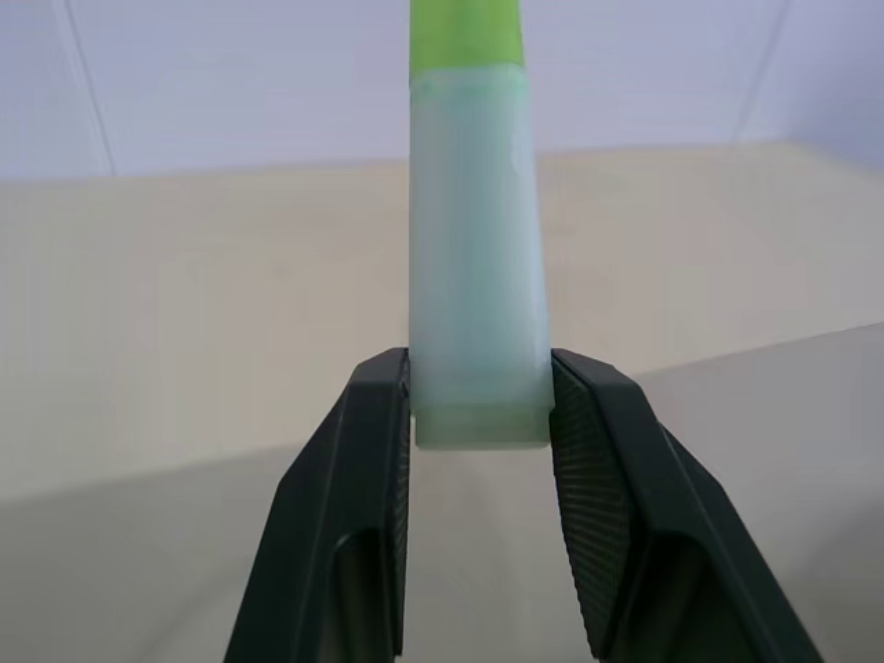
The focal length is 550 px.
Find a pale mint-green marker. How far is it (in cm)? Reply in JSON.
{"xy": [477, 300], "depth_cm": 9.2}
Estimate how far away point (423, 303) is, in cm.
9.4
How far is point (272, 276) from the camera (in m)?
0.333
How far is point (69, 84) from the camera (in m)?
0.443
